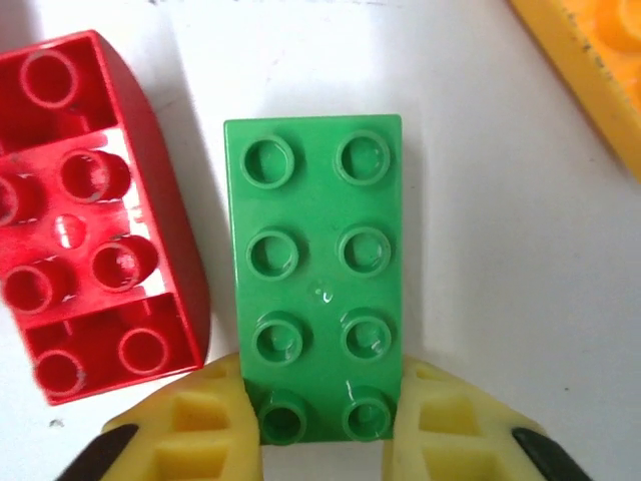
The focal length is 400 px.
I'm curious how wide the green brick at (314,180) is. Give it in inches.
~1.2 inches
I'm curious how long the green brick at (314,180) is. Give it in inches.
~2.4 inches
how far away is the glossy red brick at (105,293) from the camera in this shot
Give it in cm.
~7.3 centimetres
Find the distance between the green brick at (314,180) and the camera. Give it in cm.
~7.0 centimetres
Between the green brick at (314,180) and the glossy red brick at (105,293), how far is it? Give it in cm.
~4.4 centimetres
